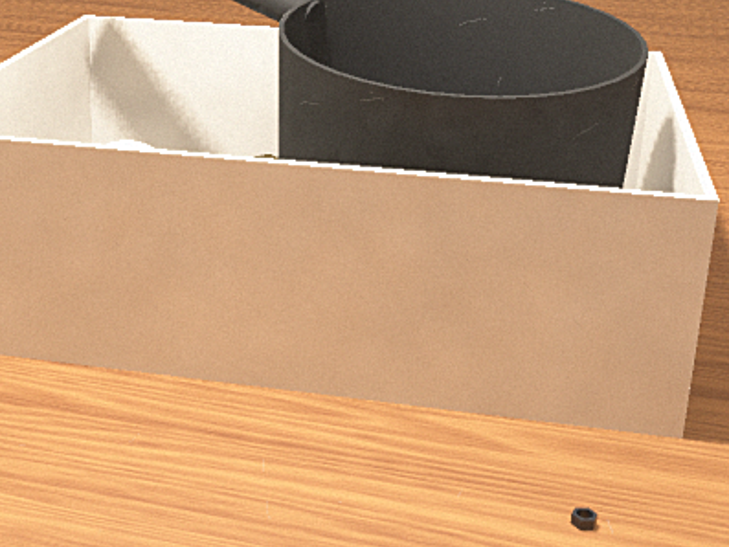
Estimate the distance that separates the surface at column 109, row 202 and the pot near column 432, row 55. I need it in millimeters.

273

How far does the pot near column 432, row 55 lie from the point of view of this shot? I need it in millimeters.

805

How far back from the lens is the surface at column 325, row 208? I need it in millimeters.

604

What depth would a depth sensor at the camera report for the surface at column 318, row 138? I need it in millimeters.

660

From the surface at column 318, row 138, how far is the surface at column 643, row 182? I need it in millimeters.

274

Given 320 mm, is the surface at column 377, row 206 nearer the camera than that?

no

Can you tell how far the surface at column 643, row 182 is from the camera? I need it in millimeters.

843

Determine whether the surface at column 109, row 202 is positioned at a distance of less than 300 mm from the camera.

no

